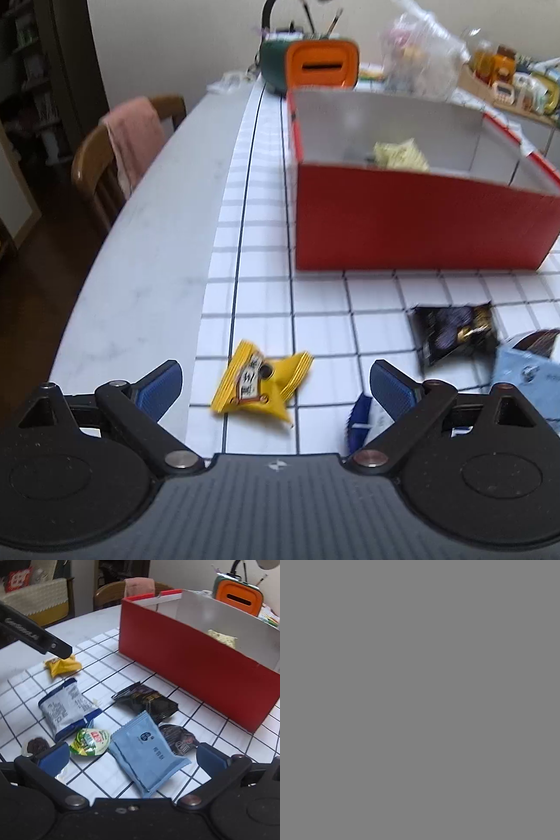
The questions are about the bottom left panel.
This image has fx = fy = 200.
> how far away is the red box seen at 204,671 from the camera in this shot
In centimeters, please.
Approximately 26.1 centimeters.
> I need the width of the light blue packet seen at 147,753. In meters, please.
Approximately 0.054 meters.
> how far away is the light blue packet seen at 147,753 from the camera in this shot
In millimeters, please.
Approximately 192 millimeters.
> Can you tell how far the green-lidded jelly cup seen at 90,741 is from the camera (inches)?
Approximately 8.2 inches.
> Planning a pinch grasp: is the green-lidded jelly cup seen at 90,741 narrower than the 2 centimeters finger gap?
No.
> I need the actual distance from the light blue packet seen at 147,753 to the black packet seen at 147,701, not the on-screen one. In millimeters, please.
Approximately 69 millimeters.
